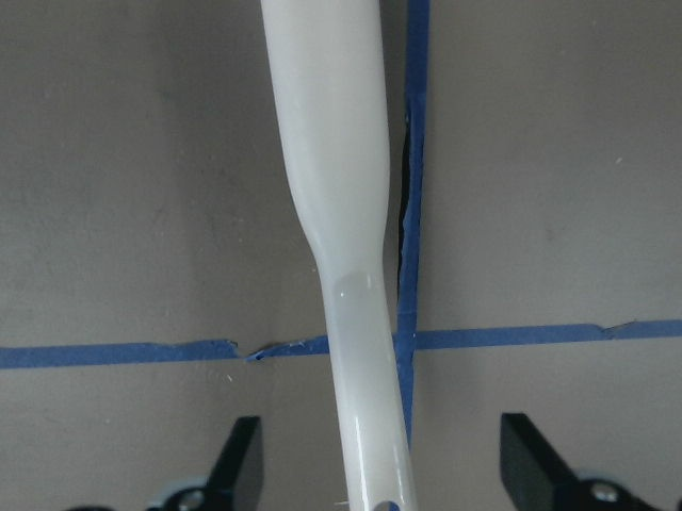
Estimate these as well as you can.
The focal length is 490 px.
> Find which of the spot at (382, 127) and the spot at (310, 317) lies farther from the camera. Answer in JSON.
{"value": "spot at (310, 317)"}
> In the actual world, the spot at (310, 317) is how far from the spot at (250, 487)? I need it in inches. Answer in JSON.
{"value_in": 4.3}
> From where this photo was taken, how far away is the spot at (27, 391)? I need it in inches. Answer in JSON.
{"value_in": 8.9}
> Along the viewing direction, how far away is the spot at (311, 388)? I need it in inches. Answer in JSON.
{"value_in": 9.7}
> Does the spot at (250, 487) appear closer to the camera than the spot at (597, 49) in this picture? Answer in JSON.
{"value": true}
